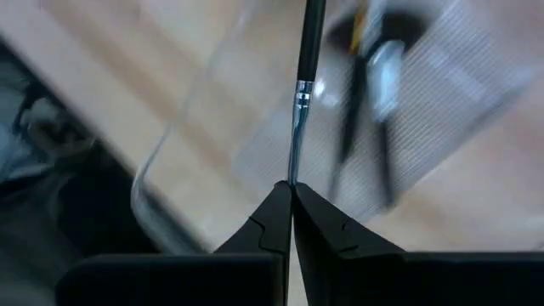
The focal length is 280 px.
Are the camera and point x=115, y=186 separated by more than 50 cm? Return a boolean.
False
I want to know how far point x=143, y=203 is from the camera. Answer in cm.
Approximately 30.0 cm
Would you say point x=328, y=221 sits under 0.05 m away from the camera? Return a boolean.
False
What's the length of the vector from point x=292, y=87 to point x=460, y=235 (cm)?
Approximately 17.3 cm
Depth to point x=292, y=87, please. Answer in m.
Approximately 0.224 m
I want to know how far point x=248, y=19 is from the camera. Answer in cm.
Approximately 22.3 cm
